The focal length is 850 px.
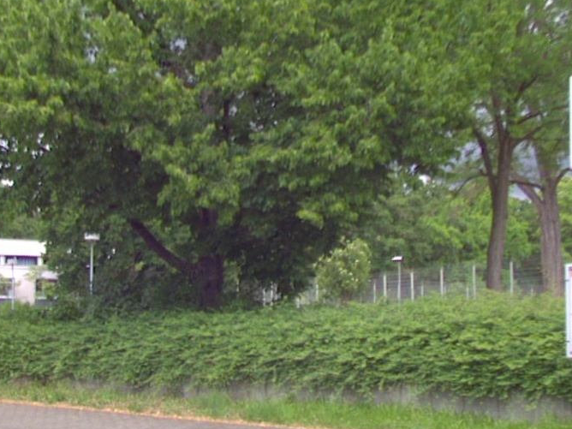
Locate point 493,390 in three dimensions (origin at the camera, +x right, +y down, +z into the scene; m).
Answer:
(2.38, 2.00, 10.25)

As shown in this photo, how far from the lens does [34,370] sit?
13949 millimetres

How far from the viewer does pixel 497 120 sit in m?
20.7

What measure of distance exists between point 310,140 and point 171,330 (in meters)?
3.70

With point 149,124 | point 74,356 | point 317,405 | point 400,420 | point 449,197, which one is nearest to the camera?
point 400,420

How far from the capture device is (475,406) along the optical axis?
34.0 feet

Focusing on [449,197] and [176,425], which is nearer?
[176,425]

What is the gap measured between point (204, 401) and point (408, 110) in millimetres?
5260

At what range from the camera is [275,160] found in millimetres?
12879

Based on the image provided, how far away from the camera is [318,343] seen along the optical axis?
1178cm

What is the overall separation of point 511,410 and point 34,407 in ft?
21.5

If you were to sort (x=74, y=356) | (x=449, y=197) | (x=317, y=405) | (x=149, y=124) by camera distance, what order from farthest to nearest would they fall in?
(x=449, y=197)
(x=74, y=356)
(x=149, y=124)
(x=317, y=405)

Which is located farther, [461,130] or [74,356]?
[461,130]

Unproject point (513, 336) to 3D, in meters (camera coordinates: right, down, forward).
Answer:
(2.63, 1.42, 10.48)

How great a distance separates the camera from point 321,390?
11.5 m

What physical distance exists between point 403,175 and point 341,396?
3.72m

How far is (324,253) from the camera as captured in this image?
1525 centimetres

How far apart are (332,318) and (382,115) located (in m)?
2.92

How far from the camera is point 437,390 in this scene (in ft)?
35.1

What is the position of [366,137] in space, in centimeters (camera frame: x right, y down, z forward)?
(110, -106, 1274)

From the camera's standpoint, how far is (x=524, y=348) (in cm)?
1034

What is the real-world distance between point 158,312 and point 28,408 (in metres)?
3.80

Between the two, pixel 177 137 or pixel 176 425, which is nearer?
pixel 176 425
